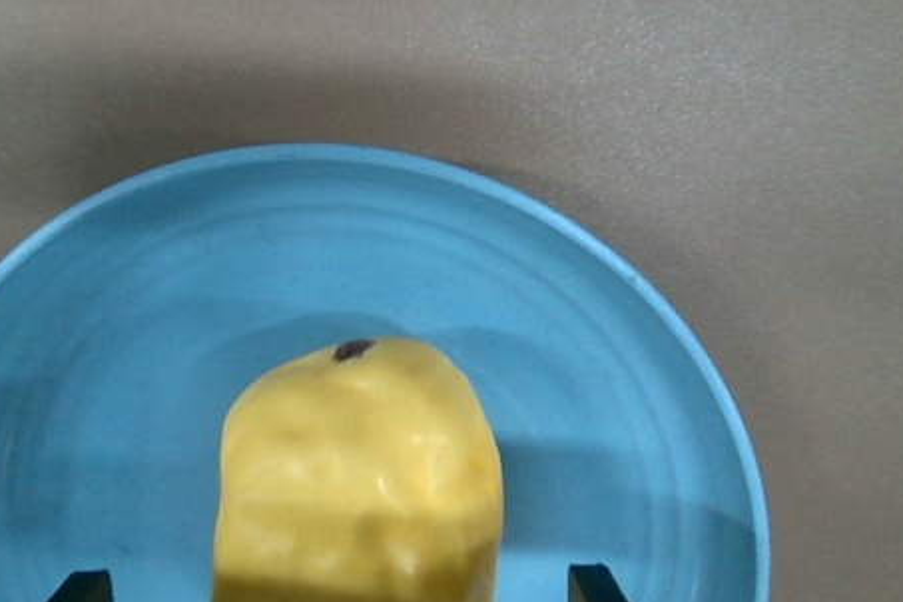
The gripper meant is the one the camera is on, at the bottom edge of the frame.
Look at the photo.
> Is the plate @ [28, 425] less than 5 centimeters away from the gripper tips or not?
no
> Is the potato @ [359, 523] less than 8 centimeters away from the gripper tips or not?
yes
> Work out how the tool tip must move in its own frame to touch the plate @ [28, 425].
left: 7.4 centimeters, up: 3.0 centimeters and forward: 2.0 centimeters
